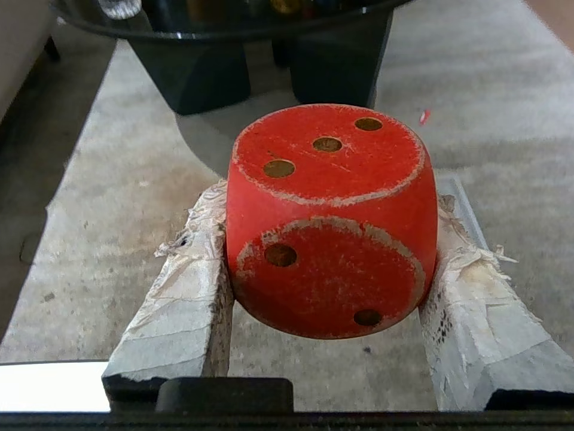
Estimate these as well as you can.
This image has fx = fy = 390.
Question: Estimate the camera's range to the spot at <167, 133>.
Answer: 45.0 in

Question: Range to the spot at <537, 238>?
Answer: 32.4 in

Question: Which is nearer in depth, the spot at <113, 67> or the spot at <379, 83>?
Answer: the spot at <379, 83>

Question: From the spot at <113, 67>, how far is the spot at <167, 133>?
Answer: 18.8 in

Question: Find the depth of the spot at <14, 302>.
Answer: 33.3 in

